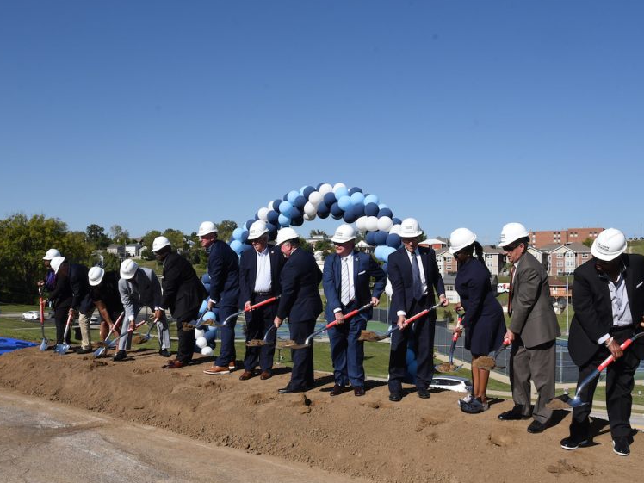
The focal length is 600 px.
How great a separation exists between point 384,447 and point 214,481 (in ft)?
5.49

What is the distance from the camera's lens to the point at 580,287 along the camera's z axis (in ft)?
17.9

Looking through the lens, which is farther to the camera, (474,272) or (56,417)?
(56,417)

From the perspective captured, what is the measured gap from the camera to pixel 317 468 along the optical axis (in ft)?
19.9

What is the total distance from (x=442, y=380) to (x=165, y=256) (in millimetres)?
10211

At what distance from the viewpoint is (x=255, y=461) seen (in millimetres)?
6297

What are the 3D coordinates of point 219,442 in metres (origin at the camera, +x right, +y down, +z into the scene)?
(-1.18, 2.32, 6.99)

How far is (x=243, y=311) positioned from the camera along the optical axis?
29.1 ft

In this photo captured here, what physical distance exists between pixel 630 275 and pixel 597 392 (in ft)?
92.3

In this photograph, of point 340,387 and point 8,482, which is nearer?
point 8,482

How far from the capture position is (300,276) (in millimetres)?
7991

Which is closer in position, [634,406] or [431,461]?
[431,461]

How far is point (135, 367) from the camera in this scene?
997cm

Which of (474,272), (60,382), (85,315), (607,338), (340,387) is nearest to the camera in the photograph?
(607,338)

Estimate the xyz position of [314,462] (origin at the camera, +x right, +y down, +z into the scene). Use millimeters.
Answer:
(-75, 2263, 6182)

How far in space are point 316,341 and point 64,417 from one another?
137 ft

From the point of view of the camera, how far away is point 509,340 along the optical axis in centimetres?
593

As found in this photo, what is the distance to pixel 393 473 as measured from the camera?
565cm

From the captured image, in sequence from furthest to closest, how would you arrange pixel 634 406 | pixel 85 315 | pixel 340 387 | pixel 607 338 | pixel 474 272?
1. pixel 634 406
2. pixel 85 315
3. pixel 340 387
4. pixel 474 272
5. pixel 607 338

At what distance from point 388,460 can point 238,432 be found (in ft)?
6.66

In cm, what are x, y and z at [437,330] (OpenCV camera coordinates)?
(1071, 821, 5596)

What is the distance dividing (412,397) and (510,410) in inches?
50.3

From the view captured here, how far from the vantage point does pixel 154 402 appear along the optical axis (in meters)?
8.34
